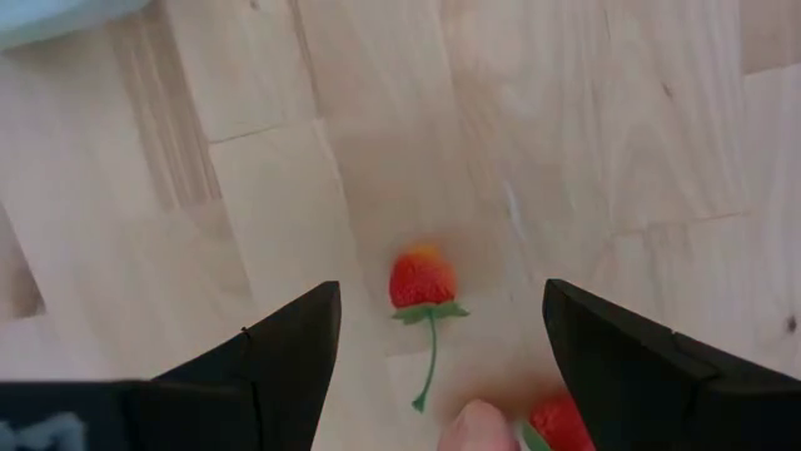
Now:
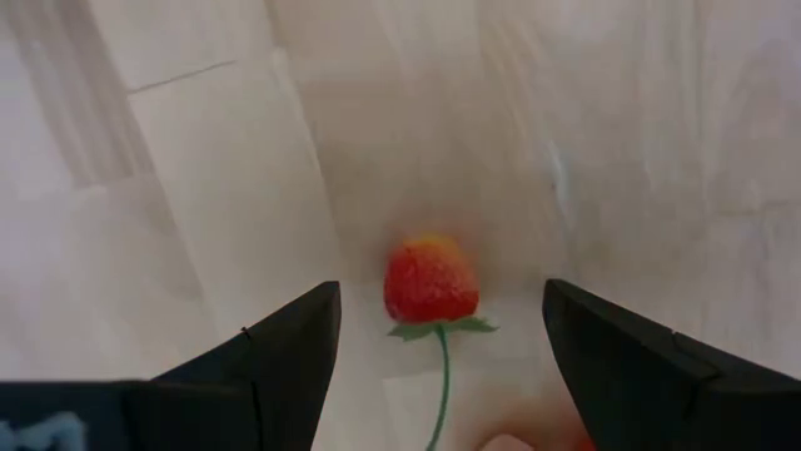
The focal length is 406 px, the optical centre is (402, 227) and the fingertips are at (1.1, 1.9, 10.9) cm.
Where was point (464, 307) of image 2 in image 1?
[446, 294]
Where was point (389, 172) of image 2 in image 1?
[394, 201]
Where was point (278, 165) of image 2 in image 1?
[315, 196]
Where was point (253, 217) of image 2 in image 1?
[294, 233]
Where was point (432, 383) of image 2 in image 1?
[423, 358]
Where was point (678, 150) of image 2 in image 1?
[591, 188]
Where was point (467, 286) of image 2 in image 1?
[447, 279]
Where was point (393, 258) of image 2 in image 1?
[397, 263]
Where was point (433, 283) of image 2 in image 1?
[424, 280]
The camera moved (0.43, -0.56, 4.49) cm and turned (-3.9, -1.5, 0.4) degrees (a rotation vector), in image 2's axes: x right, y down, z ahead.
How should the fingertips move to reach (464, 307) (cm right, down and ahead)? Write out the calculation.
Match in image 1: (446, 294)
Lens distortion: small
With the camera's turn undone = (446, 294) rotated by (3.9, 1.5, -0.4) degrees = (457, 266)
Shift in y = 266 - 307 = -41 px
Pixels from centre = 266 - 227 = 39 px
Depth = (focal length · move down - pixels from centre · move ahead) / shift = (406 · (-0.56) - 39 · 4.49) / (-41) = (-227.36 - 175.11) / (-41) = -402.47 / (-41) = 9.8 cm
Right of the camera = (x - centre x) · depth / focal length = (464 - 402) · 9.8 / 406 = 1.5 cm
Down from the camera = (y - centre y) · depth / focal length = (307 - 227) · 9.8 / 406 = 1.9 cm
Offset = (right, down, depth) - fingertips = (1.5, 1.9, 9.8) - (1.1, 1.9, 10.9) = (0.4, 0.0, -1.1) cm
Would closing now pinch that exact spot? yes
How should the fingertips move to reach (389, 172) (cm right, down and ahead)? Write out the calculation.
Match in image 1: (394, 201)
Lens distortion: small
With the camera's turn undone = (394, 201) rotated by (3.9, 1.5, -0.4) degrees = (404, 173)
Shift in x = 404 - 389 = 15 px
Pixels from centre = 404 - 402 = 2 px
Depth = (focal length · move right - pixels from centre · move ahead) / shift = (406 · 0.43 - 2 · 4.49) / 15 = (174.58 - 8.98) / 15 = 165.6 / 15 = 11.0 cm
Right of the camera = (x - centre x) · depth / focal length = (389 - 402) · 11.0 / 406 = -0.4 cm
Down from the camera = (y - centre y) · depth / focal length = (172 - 227) · 11.0 / 406 = -1.5 cm
Offset = (right, down, depth) - fingertips = (-0.4, -1.5, 11.0) - (1.1, 1.9, 10.9) = (-1.5, -3.4, 0.1) cm
Would closing now pinch that exact spot? no
